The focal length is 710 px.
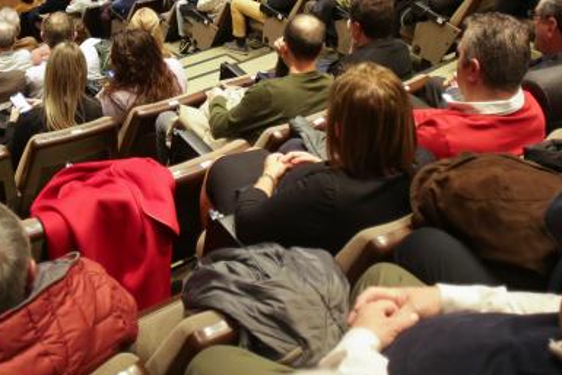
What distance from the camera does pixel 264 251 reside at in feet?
5.85

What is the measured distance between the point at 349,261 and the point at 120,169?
0.83 meters

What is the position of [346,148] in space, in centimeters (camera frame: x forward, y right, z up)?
(206, 18, 12)

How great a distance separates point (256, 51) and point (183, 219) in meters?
3.58

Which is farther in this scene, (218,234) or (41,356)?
(218,234)

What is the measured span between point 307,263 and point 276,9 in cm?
433

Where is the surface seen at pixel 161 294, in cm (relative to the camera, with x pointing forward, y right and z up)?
(235, -39, -34)

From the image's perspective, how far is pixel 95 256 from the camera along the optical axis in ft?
7.21

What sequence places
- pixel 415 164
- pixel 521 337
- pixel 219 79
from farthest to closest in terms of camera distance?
1. pixel 219 79
2. pixel 415 164
3. pixel 521 337

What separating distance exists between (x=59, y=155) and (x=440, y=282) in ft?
6.01

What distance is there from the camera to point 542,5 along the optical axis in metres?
3.18

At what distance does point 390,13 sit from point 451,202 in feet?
6.27

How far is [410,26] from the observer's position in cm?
515

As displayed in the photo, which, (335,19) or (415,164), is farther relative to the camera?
(335,19)

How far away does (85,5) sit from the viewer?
7138 mm

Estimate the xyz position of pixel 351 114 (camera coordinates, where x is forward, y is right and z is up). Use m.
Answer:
(1.98, 0.19, 0.20)

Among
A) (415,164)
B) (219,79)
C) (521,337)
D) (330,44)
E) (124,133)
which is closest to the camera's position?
(521,337)

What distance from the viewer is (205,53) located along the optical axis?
6.11 meters

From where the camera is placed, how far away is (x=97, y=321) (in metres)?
1.56

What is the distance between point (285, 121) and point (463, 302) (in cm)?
150

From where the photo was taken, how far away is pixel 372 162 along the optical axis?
2064 millimetres

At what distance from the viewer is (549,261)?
1834mm
